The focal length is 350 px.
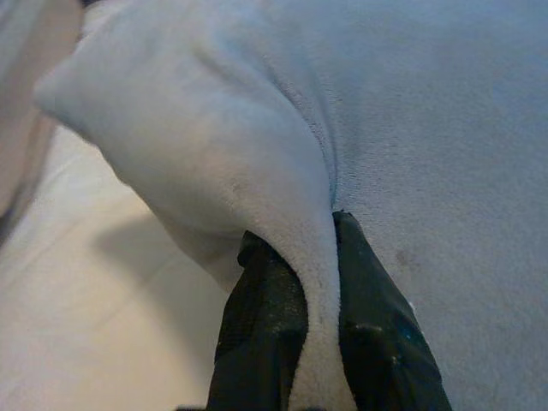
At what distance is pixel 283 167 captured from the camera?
2.84 inches

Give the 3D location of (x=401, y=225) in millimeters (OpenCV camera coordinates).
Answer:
(34, 6, 97)

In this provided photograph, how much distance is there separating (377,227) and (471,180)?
0.032 m

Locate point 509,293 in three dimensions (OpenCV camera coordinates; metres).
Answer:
(0.057, 0.022, 0.086)

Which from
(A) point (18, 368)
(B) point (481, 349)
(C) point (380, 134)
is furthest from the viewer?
(A) point (18, 368)

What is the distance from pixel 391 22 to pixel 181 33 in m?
0.070

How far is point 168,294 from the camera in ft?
1.004

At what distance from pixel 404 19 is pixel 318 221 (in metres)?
0.091

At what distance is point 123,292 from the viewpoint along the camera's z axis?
1.016 ft

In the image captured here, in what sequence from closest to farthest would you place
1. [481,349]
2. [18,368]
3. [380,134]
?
[481,349] < [380,134] < [18,368]

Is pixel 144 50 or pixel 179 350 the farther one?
pixel 179 350

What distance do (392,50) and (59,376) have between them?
308 millimetres

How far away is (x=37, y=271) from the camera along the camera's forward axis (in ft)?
1.081

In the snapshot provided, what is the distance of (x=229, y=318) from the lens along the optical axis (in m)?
0.063

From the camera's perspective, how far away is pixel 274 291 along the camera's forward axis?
62mm

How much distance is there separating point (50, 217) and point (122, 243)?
9.9cm

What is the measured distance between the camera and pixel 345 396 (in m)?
0.061

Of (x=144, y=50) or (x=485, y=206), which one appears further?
(x=144, y=50)

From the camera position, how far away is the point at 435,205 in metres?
0.100

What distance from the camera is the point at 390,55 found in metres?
0.114

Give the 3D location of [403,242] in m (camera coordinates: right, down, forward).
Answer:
(0.034, 0.010, 0.095)

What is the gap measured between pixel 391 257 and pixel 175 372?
0.756 ft
